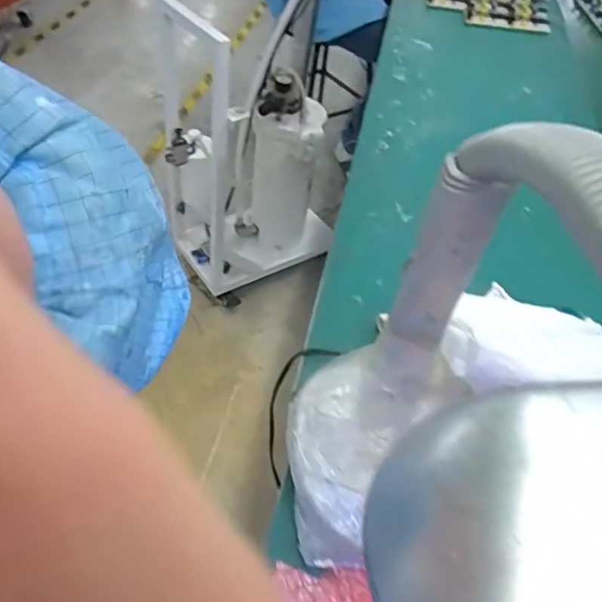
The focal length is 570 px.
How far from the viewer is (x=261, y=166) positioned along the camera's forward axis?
1446 millimetres

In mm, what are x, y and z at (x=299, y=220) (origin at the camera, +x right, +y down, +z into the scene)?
(-6, -238, 1685)

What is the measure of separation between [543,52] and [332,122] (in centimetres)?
98.8

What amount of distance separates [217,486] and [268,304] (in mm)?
543

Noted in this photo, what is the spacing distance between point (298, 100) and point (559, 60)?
1.834 feet

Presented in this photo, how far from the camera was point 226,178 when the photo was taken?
4.745 ft

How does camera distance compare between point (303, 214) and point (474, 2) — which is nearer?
point (474, 2)

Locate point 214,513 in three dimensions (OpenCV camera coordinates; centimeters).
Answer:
(-18.4, 45.0, 120.5)

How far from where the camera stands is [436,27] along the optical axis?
47.28 inches

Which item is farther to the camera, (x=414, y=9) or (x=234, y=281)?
(x=234, y=281)

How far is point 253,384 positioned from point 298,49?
847 mm

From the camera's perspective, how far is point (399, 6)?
49.75 inches

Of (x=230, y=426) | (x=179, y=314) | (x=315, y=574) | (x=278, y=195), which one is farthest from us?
(x=278, y=195)

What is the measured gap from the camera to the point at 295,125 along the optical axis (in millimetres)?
1394

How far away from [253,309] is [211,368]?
0.861ft

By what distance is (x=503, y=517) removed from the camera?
15.9 centimetres

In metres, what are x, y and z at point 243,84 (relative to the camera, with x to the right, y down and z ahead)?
(-0.148, -0.551, 1.433)

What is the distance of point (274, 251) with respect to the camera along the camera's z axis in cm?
166.4

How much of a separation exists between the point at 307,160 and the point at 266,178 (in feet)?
0.419

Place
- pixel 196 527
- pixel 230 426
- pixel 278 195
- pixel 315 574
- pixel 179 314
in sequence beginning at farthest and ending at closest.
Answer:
pixel 278 195 → pixel 230 426 → pixel 196 527 → pixel 315 574 → pixel 179 314

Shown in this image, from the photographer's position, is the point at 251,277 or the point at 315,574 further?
the point at 251,277

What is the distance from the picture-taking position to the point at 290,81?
1311 millimetres

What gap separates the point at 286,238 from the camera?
171.3cm
